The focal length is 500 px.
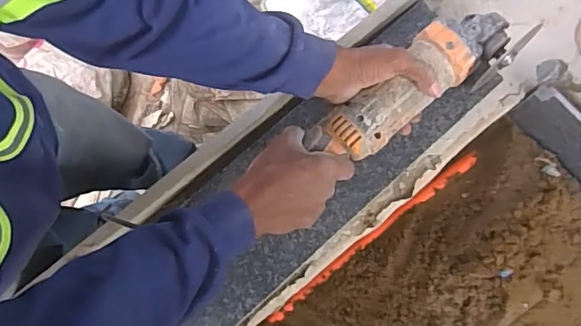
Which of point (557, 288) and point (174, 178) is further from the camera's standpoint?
point (557, 288)

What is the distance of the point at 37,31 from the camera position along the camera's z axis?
1.138 feet

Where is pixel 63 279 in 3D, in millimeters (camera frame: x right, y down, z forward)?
(-164, 83, 373)

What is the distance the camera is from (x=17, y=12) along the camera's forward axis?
0.328m

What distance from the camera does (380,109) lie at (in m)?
0.533

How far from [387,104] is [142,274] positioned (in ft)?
0.980

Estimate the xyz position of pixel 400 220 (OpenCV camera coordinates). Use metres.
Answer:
(0.151, 0.077, 0.689)

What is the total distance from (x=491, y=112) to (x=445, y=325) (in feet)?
0.919

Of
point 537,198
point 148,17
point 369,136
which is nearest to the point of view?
point 148,17

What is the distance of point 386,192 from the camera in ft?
2.041

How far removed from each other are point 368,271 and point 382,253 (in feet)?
0.100

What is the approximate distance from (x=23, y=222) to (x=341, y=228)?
332mm

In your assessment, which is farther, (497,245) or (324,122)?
(497,245)

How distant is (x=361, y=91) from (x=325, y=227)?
6.56 inches

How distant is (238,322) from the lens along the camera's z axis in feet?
1.914

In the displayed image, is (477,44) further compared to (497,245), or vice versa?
(497,245)

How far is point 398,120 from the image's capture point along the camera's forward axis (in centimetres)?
54.4

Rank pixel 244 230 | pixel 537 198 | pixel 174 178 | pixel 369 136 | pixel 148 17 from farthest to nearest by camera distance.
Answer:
pixel 537 198 → pixel 174 178 → pixel 369 136 → pixel 244 230 → pixel 148 17

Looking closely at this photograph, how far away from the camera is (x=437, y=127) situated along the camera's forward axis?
2.011ft

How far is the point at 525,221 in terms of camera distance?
663 mm

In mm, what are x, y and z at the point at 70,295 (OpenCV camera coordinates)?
(-154, 92, 364)

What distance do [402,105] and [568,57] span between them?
268 mm

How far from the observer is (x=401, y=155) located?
0.607 m
